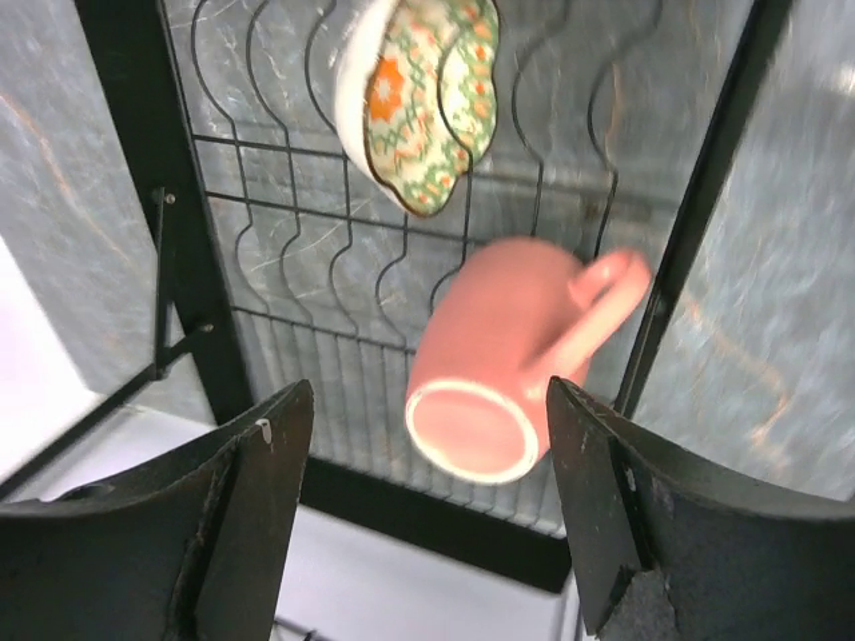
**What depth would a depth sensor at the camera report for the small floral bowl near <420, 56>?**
24.5cm

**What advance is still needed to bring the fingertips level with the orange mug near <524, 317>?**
6.2cm

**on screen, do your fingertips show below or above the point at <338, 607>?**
above

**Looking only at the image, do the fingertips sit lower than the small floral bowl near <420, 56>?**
yep

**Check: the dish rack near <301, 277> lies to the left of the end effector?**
yep

